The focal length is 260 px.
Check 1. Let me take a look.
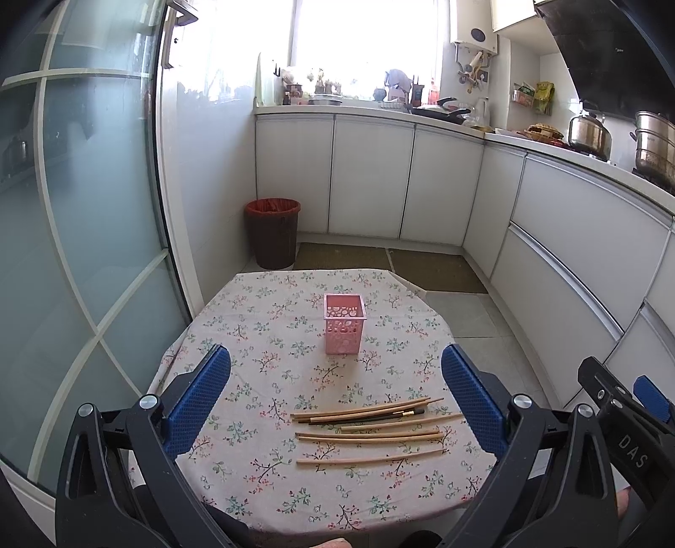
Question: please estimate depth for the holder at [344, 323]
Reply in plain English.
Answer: It's roughly 0.470 meters from the lens.

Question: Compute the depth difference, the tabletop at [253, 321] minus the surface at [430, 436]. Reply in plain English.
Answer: By about 0.226 meters.

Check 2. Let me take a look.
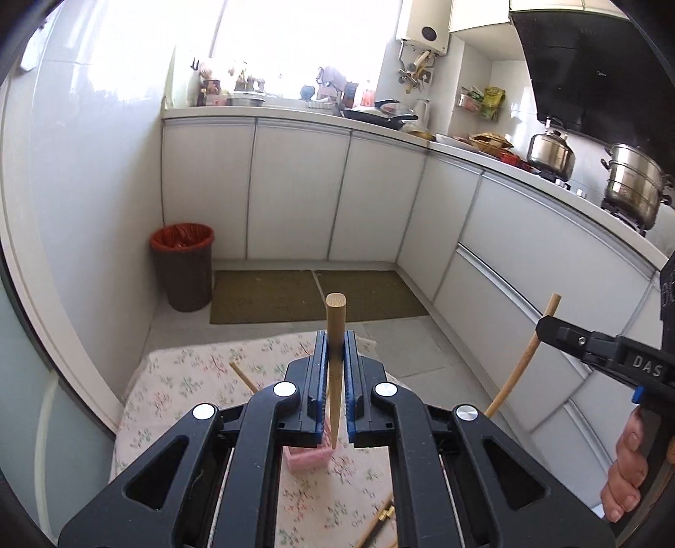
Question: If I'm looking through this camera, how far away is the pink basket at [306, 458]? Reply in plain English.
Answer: Somewhere near 0.296 meters.

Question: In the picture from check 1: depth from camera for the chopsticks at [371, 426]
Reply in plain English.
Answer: Approximately 0.374 meters.

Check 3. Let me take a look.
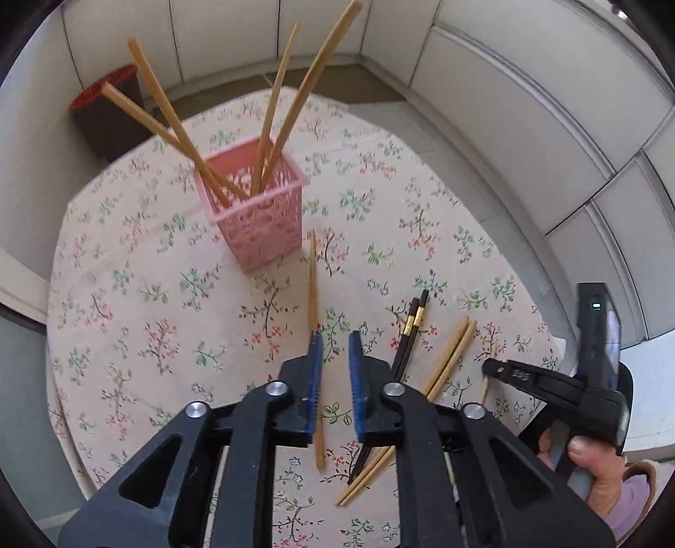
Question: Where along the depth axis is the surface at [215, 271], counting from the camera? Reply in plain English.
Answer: That's 0.250 meters.

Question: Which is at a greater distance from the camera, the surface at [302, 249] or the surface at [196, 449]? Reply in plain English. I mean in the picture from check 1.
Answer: The surface at [302, 249] lies farther out.

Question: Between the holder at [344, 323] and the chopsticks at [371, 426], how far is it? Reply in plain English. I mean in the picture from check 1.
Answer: I get 0.193 meters.

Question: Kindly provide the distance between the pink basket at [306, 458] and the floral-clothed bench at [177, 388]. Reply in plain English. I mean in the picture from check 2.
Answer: That's roughly 0.301 meters.

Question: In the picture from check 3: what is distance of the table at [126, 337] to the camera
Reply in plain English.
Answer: 0.206 meters, roughly.

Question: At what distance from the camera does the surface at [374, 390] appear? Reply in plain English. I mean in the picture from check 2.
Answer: Looks like 0.077 meters.

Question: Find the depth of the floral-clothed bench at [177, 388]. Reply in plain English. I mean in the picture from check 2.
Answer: 0.413 meters.

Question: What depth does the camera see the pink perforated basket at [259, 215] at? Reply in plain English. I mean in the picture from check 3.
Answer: It's about 0.188 meters away.

